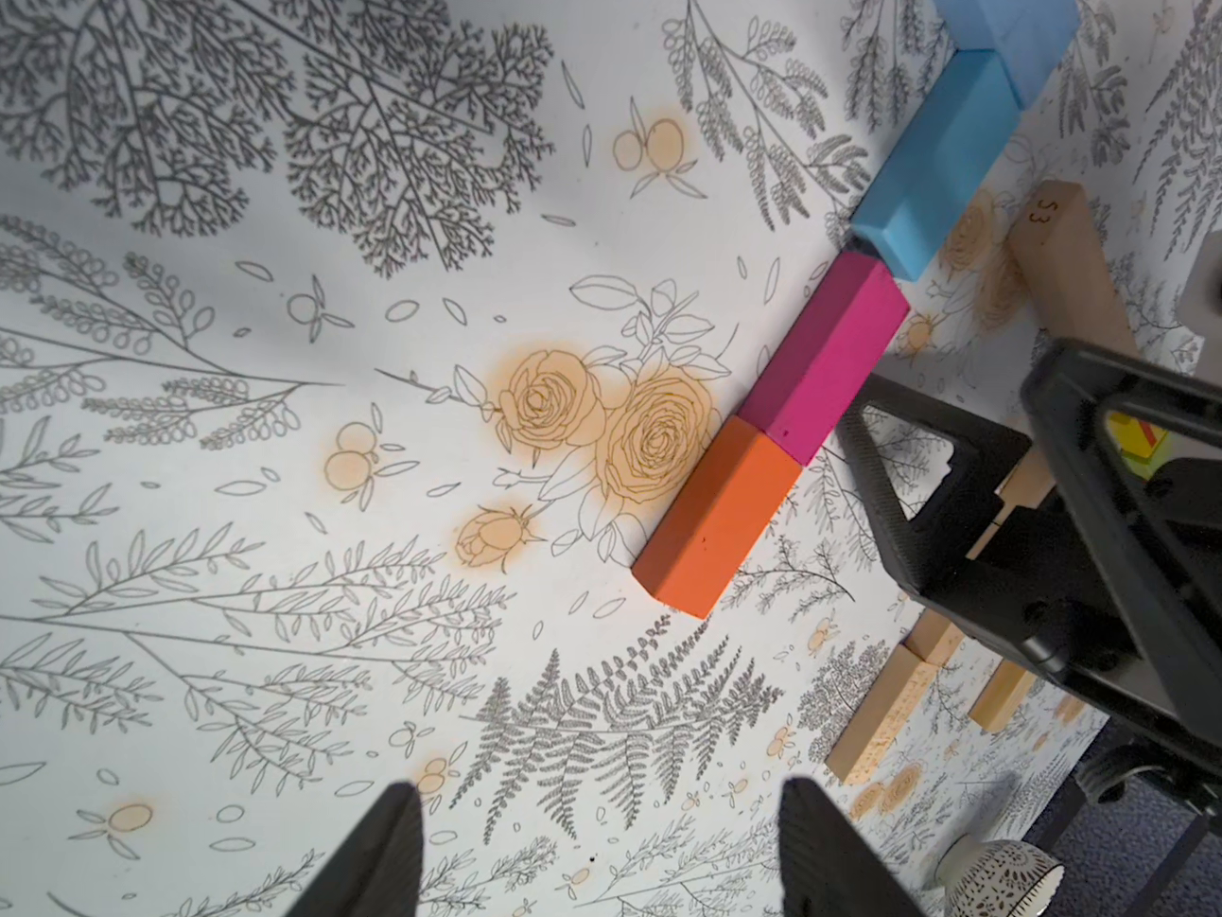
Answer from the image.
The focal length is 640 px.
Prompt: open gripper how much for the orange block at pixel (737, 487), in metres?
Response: about 0.030 metres

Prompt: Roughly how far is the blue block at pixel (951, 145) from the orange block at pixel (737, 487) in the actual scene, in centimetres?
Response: about 11.6 centimetres

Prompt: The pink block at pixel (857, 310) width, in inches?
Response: about 1.2 inches

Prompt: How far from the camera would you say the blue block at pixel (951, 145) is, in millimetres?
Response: about 192 millimetres

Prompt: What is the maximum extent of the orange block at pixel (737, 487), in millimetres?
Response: about 59 millimetres

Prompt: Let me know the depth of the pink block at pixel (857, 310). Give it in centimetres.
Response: about 19.7 centimetres

